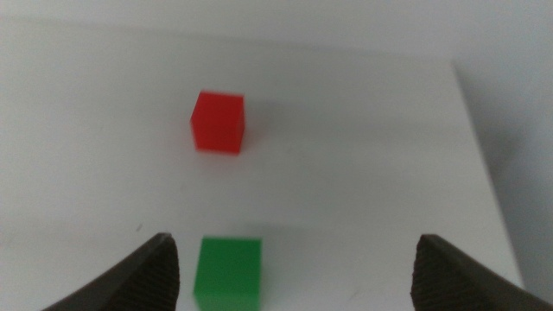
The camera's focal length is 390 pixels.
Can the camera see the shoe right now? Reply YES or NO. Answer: NO
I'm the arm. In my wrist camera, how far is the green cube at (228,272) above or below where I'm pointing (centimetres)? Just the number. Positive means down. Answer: 11.8
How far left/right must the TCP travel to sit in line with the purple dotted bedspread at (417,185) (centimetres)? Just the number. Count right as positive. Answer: No purple dotted bedspread in view
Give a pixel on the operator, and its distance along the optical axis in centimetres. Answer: Operator not visible
